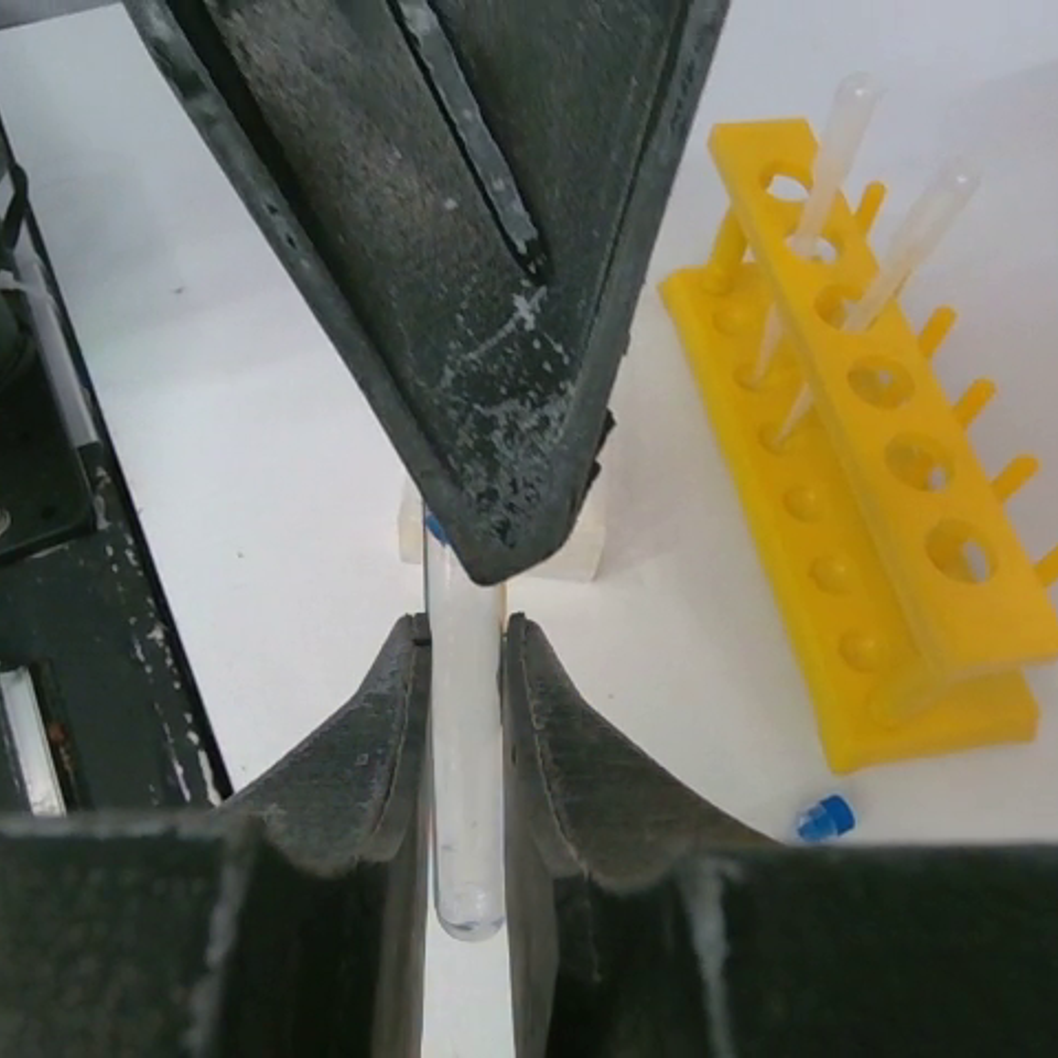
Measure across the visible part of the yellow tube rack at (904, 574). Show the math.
Actual span ≈ 24.6 cm
Edge pixels: (768, 122), (987, 744)
Span in pixels = √((987 − 768)² + (744 − 122)²) = 659 px
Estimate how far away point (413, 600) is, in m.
0.36
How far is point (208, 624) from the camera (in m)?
0.36
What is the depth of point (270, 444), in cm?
39.8
